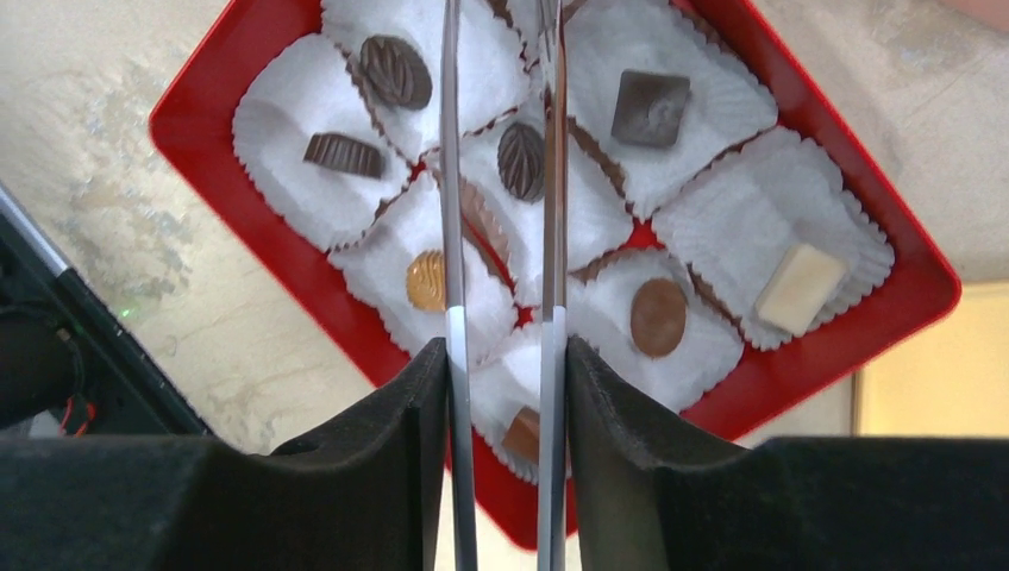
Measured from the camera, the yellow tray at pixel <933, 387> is 234 millimeters away.
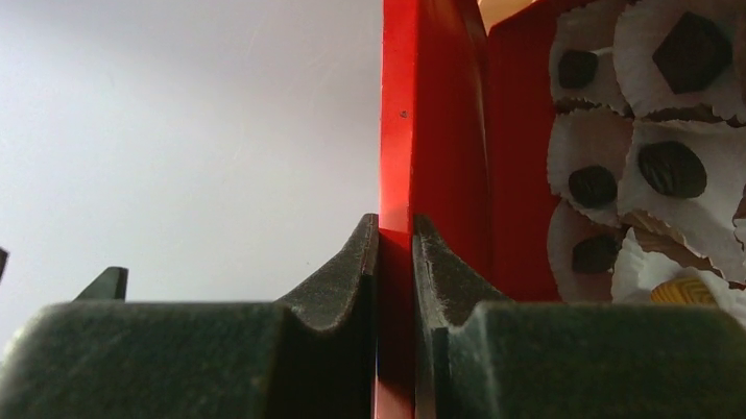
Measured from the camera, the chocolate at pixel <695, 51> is 201 millimeters away.
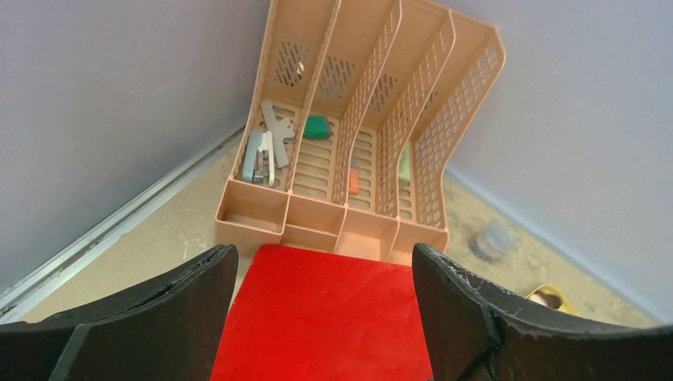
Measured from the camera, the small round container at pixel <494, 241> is 591 millimeters away.
